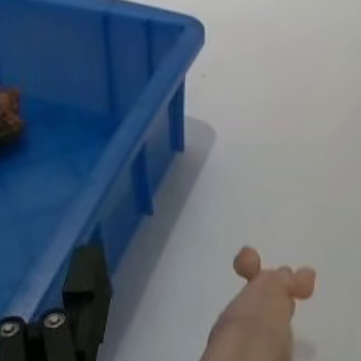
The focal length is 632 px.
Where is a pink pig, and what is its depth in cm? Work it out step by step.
Location: (254, 325)
Endpoints: (217, 316), (293, 342)
Apparent span = sqrt((293 - 217)^2 + (342 - 316)^2) = 80 px
Real span: about 2.7 cm
Depth = focal length * real span / apparent span = 632 * 2.7 / 80 = 21.3 cm
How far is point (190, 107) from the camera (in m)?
0.37
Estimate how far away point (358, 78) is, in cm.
39.7
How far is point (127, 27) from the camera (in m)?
0.32
